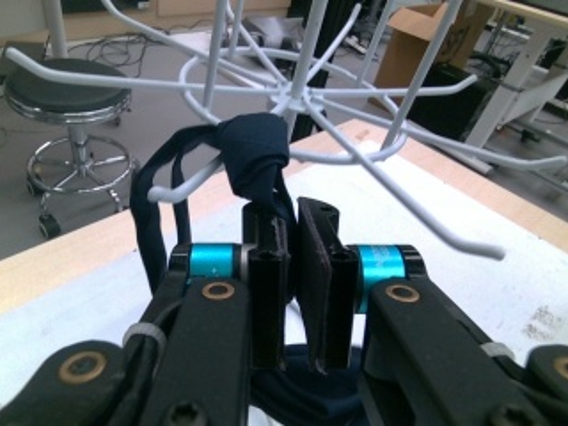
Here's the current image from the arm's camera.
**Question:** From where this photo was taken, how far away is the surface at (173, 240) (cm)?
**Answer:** 36.5cm.

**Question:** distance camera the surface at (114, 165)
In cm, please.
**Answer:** 136.4cm.

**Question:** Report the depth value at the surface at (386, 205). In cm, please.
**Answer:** 48.1cm.

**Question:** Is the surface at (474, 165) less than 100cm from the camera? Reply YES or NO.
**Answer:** NO.

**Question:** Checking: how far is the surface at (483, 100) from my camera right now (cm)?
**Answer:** 197.5cm.

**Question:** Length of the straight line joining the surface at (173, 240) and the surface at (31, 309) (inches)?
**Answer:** 5.2in.

